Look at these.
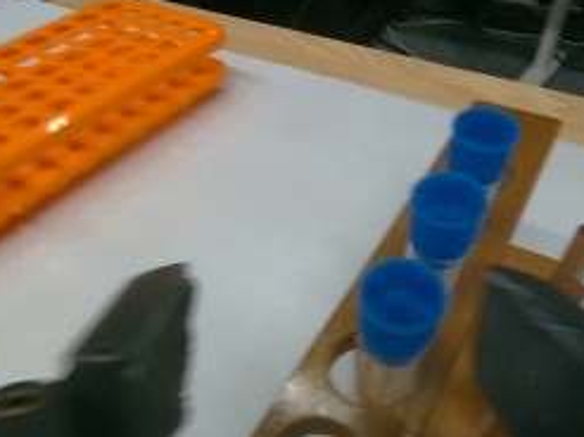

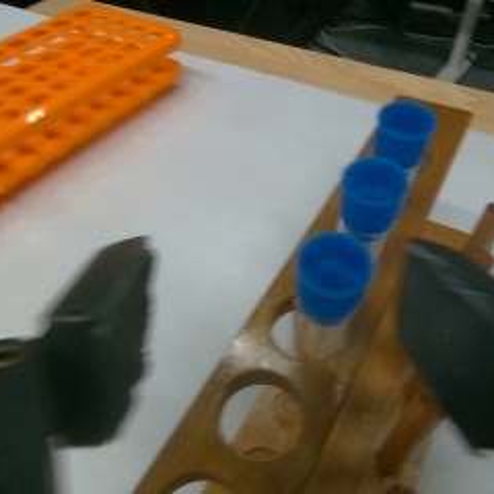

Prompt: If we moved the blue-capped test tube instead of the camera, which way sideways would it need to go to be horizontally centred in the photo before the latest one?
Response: Left.

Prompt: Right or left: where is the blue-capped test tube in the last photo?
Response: Right.

